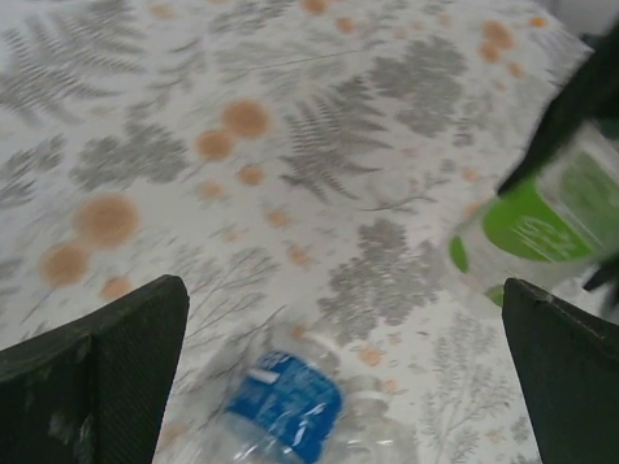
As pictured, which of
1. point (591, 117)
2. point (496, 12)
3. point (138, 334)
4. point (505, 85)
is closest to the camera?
point (138, 334)

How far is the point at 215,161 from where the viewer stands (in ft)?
1.38

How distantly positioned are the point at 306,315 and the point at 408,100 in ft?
0.85

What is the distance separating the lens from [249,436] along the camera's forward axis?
0.34m

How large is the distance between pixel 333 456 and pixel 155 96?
1.033ft

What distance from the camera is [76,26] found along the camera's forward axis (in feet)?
1.42

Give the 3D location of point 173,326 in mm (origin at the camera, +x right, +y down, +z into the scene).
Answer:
(-37, 26, 142)

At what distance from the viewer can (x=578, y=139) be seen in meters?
0.22

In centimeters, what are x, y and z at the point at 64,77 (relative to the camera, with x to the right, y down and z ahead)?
(-19.4, -12.3, 41.1)

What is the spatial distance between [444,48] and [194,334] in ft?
1.39

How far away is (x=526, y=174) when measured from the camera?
234mm

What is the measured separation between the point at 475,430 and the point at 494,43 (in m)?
0.45

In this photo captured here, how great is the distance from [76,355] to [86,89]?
37.3 cm

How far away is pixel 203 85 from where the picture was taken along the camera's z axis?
1.475ft

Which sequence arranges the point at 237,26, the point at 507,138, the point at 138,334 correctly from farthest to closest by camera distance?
the point at 507,138 > the point at 237,26 > the point at 138,334

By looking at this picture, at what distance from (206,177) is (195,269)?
79 millimetres

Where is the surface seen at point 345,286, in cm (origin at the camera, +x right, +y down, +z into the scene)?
(2.9, 4.4, 41.2)

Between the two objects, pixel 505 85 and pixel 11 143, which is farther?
pixel 505 85

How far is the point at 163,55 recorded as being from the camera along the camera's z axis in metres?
0.45

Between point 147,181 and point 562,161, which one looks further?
point 147,181

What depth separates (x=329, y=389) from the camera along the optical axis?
12.36 inches

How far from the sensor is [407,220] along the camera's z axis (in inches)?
18.01

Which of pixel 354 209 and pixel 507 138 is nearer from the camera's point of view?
pixel 354 209
